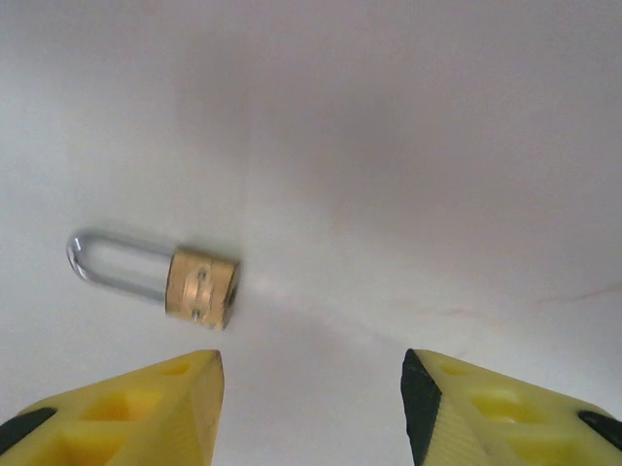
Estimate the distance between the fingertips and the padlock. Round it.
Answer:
7 centimetres
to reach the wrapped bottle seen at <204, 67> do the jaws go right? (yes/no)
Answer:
not visible
